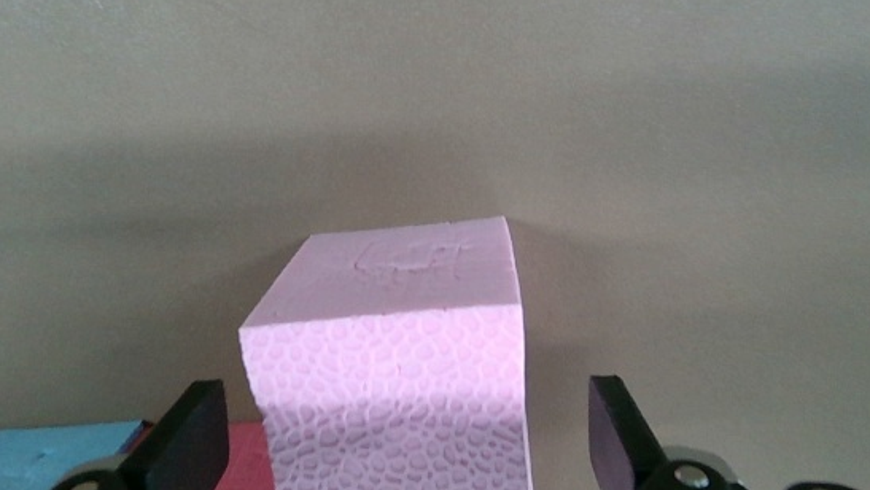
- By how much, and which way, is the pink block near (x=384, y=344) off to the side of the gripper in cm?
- Left 0.3 cm
